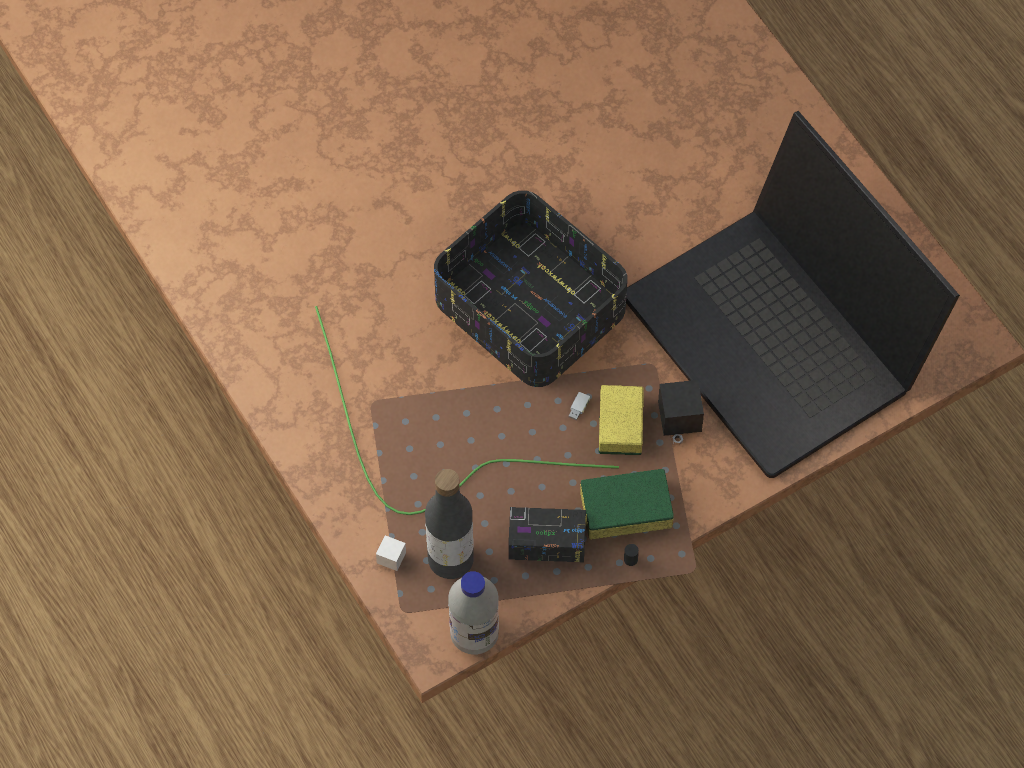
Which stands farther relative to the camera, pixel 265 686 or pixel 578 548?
pixel 265 686

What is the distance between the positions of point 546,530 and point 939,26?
164.7cm

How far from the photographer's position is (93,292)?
482.1 centimetres

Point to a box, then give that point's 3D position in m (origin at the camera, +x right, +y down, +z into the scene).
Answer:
[546,534], at (0.045, 0.195, 3.809)

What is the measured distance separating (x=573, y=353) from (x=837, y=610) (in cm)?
83.0

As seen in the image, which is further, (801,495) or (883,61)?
(883,61)

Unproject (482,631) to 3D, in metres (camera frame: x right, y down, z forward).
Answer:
(-0.037, 0.313, 3.718)

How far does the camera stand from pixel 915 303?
385.3 centimetres

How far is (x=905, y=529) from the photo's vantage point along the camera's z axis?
461.6cm

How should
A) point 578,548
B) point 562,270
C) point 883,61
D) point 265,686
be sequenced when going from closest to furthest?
point 578,548
point 562,270
point 265,686
point 883,61

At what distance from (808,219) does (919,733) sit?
0.916 meters

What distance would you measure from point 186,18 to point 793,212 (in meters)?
0.937

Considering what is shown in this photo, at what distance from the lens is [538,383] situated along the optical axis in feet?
12.967

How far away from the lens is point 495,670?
14.777 ft

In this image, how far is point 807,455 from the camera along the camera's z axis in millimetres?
3905

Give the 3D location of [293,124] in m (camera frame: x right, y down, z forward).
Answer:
(-0.309, -0.368, 4.162)

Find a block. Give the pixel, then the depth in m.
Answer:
(391,553), 3.813 m

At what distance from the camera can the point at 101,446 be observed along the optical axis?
468.7cm

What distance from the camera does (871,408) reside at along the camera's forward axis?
3.933 m
